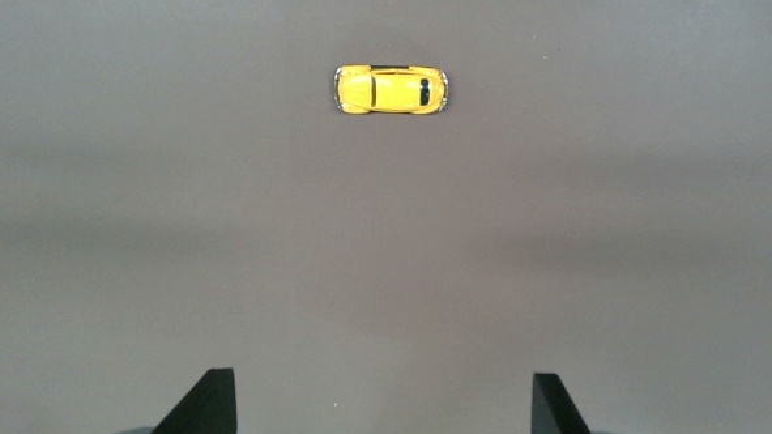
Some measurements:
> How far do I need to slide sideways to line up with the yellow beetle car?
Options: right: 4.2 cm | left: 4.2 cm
left: 4.2 cm
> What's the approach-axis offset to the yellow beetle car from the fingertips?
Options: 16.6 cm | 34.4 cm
34.4 cm
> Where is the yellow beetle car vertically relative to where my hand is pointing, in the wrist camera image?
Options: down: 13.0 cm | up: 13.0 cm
up: 13.0 cm
